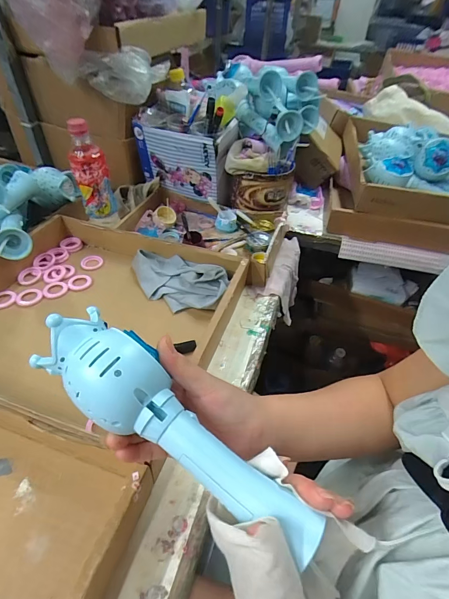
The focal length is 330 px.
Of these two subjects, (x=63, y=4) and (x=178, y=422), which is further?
(x=63, y=4)

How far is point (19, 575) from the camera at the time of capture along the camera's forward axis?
278 mm

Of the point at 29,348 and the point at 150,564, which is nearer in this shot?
the point at 150,564

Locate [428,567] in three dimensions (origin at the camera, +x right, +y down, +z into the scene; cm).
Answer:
(12.3, 16.2, 19.7)

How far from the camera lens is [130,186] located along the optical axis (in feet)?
2.301

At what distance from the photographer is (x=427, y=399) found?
25.4 cm

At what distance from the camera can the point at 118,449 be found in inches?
9.66

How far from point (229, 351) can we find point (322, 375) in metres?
0.640

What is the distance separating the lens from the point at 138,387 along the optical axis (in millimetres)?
223

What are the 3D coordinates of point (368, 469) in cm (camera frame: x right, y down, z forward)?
(17.1, 20.2, 38.8)

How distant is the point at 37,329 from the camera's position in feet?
1.540

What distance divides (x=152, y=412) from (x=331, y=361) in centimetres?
88.3

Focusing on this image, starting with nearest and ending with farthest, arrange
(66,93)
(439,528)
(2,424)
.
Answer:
(439,528) → (2,424) → (66,93)

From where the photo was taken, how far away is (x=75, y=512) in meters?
0.309

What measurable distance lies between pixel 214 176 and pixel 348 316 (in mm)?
526

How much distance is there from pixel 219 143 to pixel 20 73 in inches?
15.92

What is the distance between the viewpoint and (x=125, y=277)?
56.9 cm

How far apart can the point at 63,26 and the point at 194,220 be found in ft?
1.201

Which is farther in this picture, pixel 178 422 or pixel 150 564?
pixel 150 564

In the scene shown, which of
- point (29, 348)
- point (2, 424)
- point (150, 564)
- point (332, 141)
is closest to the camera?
point (150, 564)

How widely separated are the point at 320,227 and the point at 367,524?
0.579 meters

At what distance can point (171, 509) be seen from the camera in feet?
1.055

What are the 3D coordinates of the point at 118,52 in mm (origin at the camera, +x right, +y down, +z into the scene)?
(-176, -409, 541)
